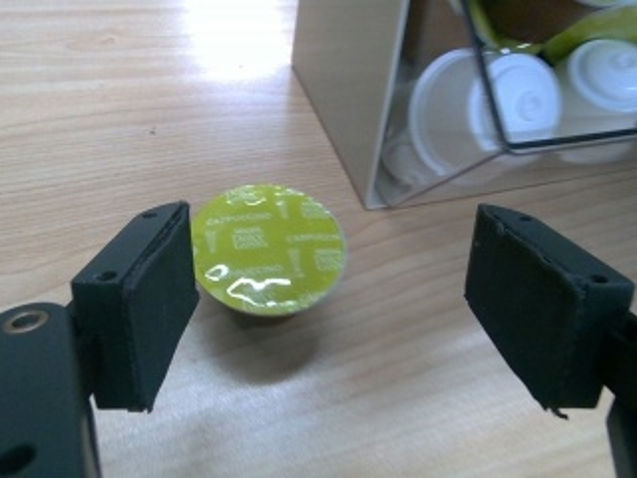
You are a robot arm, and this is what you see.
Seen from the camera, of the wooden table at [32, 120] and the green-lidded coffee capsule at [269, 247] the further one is the wooden table.
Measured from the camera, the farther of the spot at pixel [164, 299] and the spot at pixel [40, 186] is the spot at pixel [40, 186].
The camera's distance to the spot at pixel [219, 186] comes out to 20 cm.
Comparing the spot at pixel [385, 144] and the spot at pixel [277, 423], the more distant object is the spot at pixel [385, 144].
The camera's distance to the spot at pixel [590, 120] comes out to 18 cm.
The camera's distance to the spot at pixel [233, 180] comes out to 21 cm.
